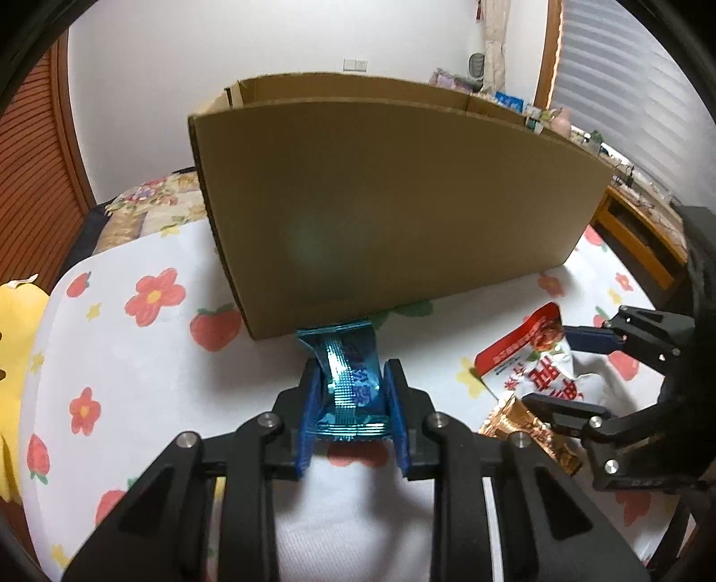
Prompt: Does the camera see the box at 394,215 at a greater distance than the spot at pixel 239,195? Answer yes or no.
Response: Yes

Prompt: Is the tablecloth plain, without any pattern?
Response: No, it is printed with flowers and strawberries.

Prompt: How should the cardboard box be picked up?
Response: Grip one of its thin upright walls.

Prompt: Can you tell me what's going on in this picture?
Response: A black gripper holds a shiny teal packet over a table with a patterned cloth, with a cardboard box behind it and other packets near a second black gripper on the right.

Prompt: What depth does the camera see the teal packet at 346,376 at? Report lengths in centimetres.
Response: 11.1 centimeters

